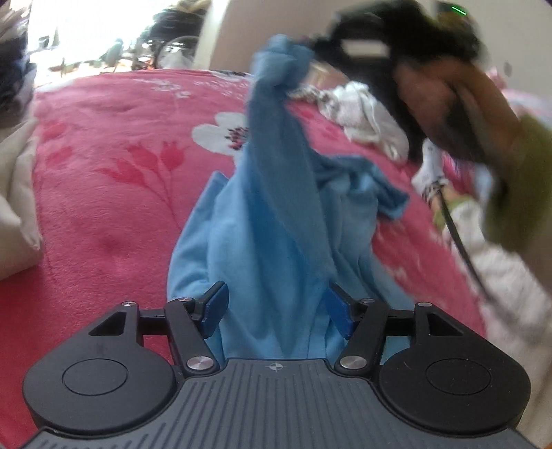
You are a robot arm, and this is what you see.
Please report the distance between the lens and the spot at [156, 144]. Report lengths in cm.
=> Seen from the camera, the spot at [156, 144] lies at a depth of 31.6 cm.
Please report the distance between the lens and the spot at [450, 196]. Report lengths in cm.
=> Seen from the camera, the spot at [450, 196] lies at a depth of 44.0 cm.
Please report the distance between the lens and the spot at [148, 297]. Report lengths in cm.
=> Seen from the camera, the spot at [148, 297] lies at a depth of 17.5 cm.
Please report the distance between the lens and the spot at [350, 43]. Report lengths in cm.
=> Seen from the camera, the spot at [350, 43] lies at a depth of 17.5 cm.
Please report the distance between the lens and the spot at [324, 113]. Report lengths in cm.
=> Seen from the camera, the spot at [324, 113] lies at a depth of 66.4 cm.
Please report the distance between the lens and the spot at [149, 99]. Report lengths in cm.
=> Seen from the camera, the spot at [149, 99] lies at a depth of 41.7 cm.
